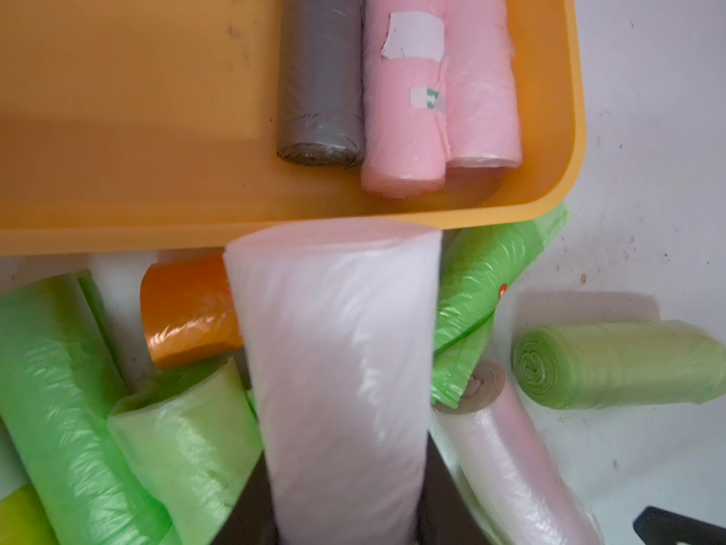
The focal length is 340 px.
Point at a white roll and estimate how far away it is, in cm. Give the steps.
Position in the image: (522, 492)
Endpoints: (474, 492), (546, 450)
Span in the image = √((546 - 474)² + (492 - 450)²) = 83 px
Actual span ≈ 4.7 cm
Distance from the camera = focal length × actual span / span in the image = 340 × 4.7 / 83 = 19.3 cm
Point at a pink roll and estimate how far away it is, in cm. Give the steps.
Position in the image: (403, 169)
Endpoints: (364, 62), (440, 63)
Span in the image = √((440 - 364)² + (63 - 62)²) = 76 px
Actual span ≈ 4.1 cm
Distance from the camera = focal length × actual span / span in the image = 340 × 4.1 / 76 = 18.3 cm
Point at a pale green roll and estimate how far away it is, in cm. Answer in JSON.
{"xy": [611, 364], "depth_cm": 21.2}
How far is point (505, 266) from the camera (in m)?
0.202
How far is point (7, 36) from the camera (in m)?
0.172
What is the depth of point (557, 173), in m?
0.186
